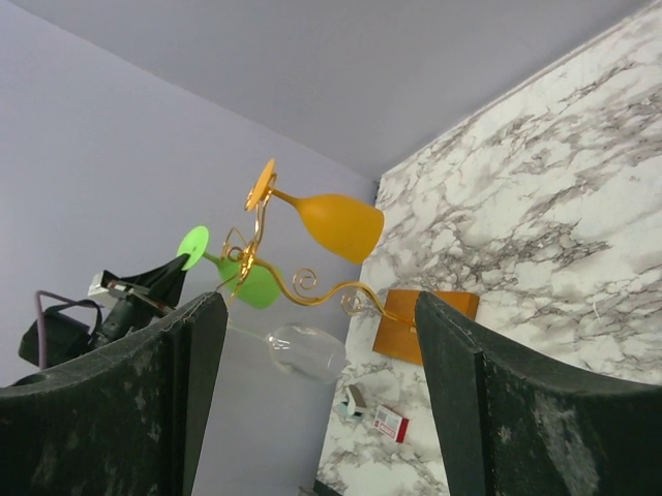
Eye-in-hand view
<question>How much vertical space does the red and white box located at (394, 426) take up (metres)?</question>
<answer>roughly 0.015 m</answer>
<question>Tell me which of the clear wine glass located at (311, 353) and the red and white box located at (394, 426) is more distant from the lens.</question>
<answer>the red and white box</answer>
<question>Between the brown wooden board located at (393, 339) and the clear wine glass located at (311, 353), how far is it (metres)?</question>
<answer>roughly 0.232 m</answer>
